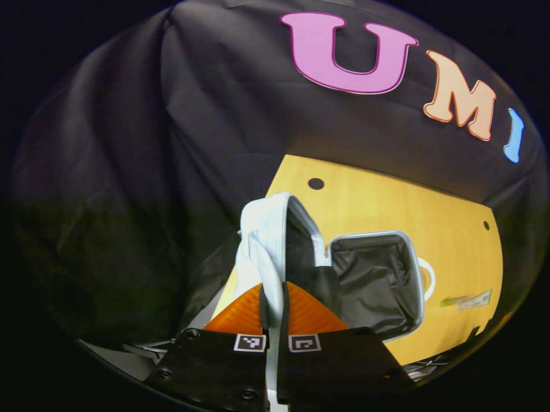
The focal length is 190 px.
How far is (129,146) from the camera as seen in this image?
385 millimetres

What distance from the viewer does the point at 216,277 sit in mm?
900

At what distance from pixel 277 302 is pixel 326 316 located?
0.036 meters

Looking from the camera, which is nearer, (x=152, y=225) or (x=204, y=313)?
(x=152, y=225)

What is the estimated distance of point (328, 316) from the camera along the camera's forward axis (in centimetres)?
8.4

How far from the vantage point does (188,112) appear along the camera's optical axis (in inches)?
20.16

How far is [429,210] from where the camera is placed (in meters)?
0.489

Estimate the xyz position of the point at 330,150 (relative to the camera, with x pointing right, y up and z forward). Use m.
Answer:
(0.189, 0.219, 0.583)

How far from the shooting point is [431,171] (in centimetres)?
47.4

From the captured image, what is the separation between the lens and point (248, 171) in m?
0.778

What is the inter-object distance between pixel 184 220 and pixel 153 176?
268 millimetres

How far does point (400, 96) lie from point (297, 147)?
406 mm

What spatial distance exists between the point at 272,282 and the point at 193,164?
2.331ft

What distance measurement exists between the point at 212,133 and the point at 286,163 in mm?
309

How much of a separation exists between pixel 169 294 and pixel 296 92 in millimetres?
1006

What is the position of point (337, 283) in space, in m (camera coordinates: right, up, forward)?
(0.133, -0.188, 0.342)

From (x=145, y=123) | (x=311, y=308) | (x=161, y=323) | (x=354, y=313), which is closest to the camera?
(x=311, y=308)

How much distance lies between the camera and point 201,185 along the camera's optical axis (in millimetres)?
766

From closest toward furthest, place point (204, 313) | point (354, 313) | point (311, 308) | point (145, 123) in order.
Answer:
1. point (311, 308)
2. point (354, 313)
3. point (145, 123)
4. point (204, 313)

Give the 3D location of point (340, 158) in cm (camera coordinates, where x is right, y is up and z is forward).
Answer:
(22.8, 19.2, 59.7)

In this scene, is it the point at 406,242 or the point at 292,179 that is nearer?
the point at 406,242

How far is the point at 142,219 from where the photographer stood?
0.487 metres

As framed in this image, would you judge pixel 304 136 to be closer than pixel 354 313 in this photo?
No
